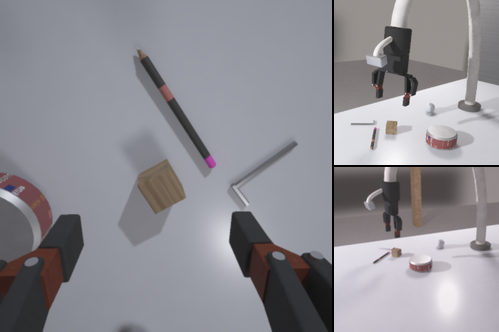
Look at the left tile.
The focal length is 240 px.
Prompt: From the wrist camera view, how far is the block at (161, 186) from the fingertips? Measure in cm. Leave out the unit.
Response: 7

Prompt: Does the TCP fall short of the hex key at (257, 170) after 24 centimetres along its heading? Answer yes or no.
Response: no

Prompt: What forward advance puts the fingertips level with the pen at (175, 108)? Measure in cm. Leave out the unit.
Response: 10

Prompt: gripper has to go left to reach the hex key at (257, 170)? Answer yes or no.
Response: no

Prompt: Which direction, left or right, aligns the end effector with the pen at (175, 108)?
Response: right

